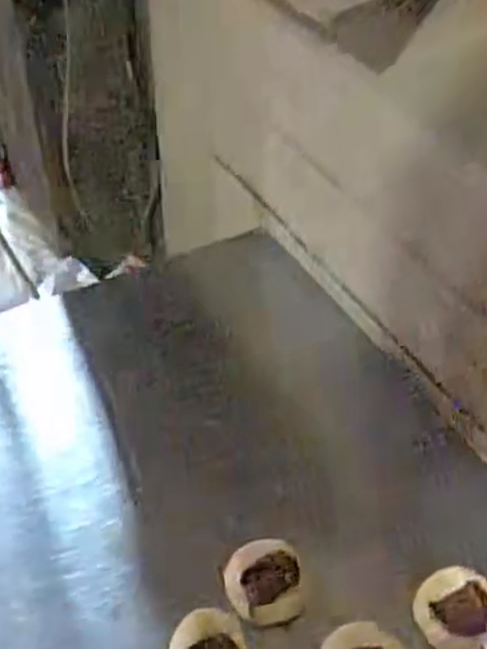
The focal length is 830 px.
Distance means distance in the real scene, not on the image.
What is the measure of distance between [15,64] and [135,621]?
92.2 cm

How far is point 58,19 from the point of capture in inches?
44.04

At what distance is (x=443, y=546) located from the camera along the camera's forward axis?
783mm

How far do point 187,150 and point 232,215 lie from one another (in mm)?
144

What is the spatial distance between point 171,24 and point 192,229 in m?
0.458

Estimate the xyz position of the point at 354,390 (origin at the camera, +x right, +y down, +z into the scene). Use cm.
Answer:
(12.0, 7.1, 89.4)

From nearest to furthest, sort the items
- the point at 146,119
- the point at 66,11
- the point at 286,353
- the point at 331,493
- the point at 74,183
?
the point at 331,493 < the point at 286,353 < the point at 66,11 < the point at 146,119 < the point at 74,183

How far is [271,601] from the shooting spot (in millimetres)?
670

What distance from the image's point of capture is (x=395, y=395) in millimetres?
869

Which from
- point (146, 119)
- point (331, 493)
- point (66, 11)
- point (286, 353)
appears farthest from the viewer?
point (146, 119)

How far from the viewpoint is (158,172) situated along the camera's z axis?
135.8 centimetres

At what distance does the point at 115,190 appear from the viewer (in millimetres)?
1420

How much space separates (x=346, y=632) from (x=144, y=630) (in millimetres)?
160

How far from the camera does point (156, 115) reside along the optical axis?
1229mm

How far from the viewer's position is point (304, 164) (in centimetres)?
121.8

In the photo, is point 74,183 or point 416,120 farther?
point 74,183

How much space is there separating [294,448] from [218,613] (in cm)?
28.0

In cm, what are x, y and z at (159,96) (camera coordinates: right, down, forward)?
(-12.1, -32.7, 119.4)

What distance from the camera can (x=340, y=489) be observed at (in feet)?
2.809

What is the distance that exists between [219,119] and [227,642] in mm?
771

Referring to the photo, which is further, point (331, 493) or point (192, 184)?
point (192, 184)

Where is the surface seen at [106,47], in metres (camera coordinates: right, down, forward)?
(-0.189, -0.380, 1.143)

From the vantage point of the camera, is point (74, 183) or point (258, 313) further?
point (74, 183)
